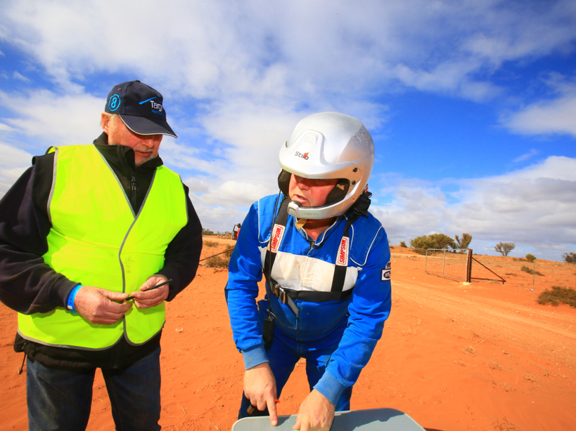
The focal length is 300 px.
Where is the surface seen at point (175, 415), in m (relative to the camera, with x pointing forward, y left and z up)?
(3.56, 1.32, -2.36)

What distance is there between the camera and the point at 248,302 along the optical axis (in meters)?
1.81

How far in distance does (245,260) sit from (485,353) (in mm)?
6314

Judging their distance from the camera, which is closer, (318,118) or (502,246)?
(318,118)

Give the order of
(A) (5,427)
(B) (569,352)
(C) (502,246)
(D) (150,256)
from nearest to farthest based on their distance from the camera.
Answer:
(D) (150,256)
(A) (5,427)
(B) (569,352)
(C) (502,246)

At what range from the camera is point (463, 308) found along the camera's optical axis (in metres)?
10.1

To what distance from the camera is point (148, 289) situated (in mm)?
1833

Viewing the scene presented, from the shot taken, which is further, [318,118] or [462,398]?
[462,398]

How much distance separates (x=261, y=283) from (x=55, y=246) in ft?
33.7

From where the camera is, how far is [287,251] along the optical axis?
191 cm

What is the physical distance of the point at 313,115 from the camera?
6.11 ft

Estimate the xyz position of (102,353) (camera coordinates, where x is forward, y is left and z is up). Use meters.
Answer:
(1.79, 1.10, -0.82)

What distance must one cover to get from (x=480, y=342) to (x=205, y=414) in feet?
19.7

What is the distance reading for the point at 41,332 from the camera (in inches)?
65.8

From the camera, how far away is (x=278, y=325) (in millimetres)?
2096

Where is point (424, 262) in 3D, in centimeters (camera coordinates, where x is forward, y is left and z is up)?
(2732, -1244, -427)

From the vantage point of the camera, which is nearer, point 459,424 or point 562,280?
point 459,424

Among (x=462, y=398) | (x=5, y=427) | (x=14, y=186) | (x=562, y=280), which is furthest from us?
(x=562, y=280)

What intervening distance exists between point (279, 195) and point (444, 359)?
5.31 metres

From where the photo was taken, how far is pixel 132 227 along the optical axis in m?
1.85

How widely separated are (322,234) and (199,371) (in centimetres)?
385

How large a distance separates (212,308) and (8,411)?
4.68 metres

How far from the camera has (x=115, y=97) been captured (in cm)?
202
